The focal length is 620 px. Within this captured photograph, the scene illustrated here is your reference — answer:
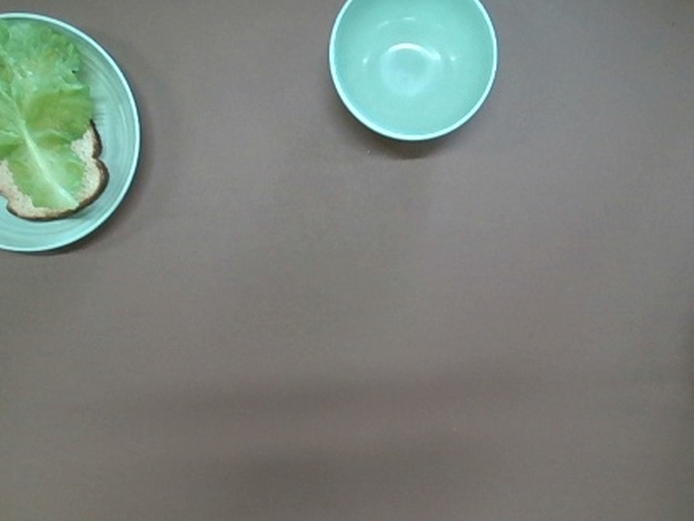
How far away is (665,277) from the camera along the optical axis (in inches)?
22.38

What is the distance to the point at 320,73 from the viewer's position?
0.565 m

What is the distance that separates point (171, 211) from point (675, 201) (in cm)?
45.5

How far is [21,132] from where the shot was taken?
1.731 ft

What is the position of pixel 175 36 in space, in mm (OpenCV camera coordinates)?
(-151, -197, 563)

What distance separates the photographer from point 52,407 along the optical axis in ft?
1.841

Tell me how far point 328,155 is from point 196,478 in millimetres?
320

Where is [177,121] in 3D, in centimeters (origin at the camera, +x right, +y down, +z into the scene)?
(-15.1, -12.3, 56.3)

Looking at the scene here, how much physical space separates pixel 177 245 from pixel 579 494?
43.7 cm

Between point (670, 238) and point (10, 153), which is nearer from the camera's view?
point (10, 153)

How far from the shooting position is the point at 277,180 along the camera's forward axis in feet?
1.851

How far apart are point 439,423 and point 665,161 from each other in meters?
0.313

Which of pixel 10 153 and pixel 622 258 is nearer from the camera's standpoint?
pixel 10 153

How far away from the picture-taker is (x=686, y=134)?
22.38 inches

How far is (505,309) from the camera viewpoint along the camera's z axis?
1.859 ft

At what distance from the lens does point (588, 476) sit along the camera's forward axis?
1.861 feet

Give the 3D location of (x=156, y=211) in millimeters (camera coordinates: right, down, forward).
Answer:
(-171, -43, 563)

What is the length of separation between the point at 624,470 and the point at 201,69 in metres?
0.532

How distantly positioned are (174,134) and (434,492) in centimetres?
40.4

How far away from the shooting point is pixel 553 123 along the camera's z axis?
56.7 cm
